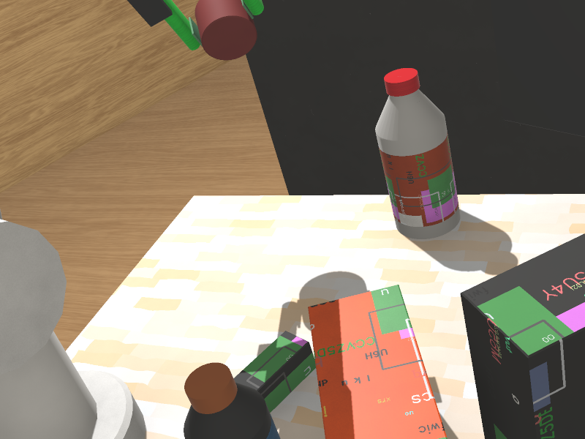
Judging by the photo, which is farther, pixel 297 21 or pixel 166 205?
pixel 166 205

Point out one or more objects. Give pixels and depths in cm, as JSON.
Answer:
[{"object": "bottle", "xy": [417, 159], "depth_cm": 63.7}, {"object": "box", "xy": [278, 369], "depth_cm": 54.9}, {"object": "cylinder", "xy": [225, 28], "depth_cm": 61.5}]

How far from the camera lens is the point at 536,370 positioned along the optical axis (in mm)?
343

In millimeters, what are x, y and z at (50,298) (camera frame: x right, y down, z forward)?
(-161, 52, 470)

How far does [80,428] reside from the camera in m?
0.526

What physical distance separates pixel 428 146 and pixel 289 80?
16.58 inches

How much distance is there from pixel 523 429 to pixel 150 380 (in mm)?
346

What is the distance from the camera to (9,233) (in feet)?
1.443

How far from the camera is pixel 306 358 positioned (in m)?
0.569

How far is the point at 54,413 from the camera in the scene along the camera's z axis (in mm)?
506

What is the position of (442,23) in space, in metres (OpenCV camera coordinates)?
(0.186, -0.243, 0.879)

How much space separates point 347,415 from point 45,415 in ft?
0.759

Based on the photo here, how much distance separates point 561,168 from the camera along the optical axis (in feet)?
3.075

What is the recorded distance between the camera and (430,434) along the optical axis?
37.3 cm

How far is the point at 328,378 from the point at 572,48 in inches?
11.48

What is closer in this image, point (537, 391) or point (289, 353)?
point (537, 391)

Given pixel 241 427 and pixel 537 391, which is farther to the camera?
pixel 241 427

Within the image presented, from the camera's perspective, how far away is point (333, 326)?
46.1cm
